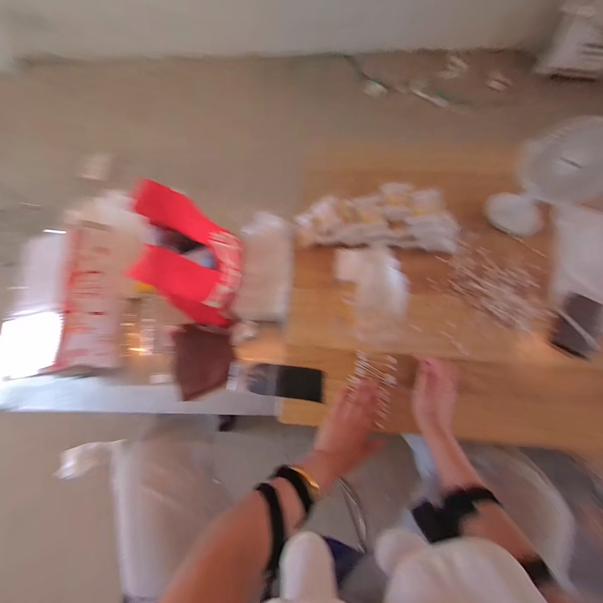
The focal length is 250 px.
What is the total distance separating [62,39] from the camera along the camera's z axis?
98.5 centimetres

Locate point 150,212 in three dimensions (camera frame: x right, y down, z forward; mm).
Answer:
(-251, -148, 424)

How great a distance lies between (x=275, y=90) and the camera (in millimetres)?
1310

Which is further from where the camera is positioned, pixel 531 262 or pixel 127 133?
pixel 127 133

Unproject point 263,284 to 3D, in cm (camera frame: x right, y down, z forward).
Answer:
(-8.5, -3.8, 57.0)

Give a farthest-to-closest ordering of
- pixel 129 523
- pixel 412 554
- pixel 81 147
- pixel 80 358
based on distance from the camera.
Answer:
pixel 81 147 → pixel 80 358 → pixel 129 523 → pixel 412 554

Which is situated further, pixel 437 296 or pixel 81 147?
pixel 81 147

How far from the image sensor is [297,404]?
0.50m

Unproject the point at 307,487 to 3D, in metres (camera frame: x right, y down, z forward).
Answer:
(0.009, 0.272, 0.373)

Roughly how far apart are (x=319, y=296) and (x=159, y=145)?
119.5 cm

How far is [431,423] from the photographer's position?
1.395ft

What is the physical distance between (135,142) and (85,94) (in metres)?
0.21

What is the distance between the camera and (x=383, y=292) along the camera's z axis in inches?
21.81

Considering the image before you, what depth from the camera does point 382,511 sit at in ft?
2.60

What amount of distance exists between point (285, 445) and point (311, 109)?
5.039ft

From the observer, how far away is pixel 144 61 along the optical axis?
1.12m

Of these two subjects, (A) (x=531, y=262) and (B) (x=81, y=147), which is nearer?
(A) (x=531, y=262)

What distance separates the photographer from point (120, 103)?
1.10m

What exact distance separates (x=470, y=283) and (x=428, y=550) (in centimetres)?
50.4

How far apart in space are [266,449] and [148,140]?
140.0 centimetres

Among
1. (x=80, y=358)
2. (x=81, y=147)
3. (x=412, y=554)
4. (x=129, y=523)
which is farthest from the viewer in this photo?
(x=81, y=147)

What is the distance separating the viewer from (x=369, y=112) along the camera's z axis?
3.900ft
